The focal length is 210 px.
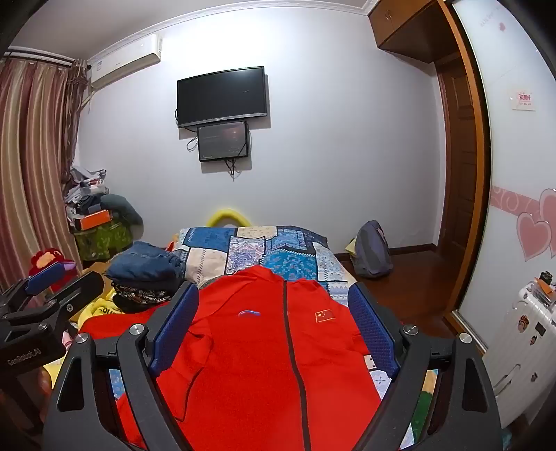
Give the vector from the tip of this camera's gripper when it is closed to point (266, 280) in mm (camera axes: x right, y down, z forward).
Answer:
(-18, 128, 537)

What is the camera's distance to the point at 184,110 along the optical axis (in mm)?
1373

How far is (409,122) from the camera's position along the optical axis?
1454 millimetres

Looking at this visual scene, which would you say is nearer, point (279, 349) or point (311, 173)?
point (279, 349)

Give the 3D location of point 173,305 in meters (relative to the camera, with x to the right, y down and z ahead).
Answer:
(-0.047, 0.037, 0.091)

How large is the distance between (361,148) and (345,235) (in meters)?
0.76

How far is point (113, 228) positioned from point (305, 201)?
1.63 meters

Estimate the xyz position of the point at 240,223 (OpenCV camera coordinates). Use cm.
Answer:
(-25.6, -4.5, 172.7)

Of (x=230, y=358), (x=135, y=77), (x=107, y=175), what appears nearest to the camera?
(x=230, y=358)

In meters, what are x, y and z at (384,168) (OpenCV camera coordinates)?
(0.957, -0.514, 1.597)

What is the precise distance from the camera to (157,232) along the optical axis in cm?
175.2

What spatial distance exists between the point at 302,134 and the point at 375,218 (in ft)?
3.12

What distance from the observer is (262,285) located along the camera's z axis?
2.100ft

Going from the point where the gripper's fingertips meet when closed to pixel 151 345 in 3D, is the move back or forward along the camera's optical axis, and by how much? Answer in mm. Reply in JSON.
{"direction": "back", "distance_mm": 65}

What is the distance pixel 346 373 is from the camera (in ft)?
1.04

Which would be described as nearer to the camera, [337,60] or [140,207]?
[337,60]

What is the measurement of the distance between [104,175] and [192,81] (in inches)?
47.23

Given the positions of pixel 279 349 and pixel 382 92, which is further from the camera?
pixel 382 92

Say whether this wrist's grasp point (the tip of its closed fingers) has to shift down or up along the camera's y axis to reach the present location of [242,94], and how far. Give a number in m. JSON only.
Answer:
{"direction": "up", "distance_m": 1.042}

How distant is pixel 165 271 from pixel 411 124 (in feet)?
6.91

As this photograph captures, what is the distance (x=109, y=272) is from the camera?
500 millimetres

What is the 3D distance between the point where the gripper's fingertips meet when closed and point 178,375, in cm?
32.7

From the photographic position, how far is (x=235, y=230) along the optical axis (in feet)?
3.47

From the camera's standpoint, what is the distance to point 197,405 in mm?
231

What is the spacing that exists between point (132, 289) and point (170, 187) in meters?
1.29

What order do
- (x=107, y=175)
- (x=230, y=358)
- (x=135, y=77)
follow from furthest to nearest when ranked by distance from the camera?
(x=107, y=175) → (x=135, y=77) → (x=230, y=358)

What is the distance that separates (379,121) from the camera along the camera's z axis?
146.9 cm
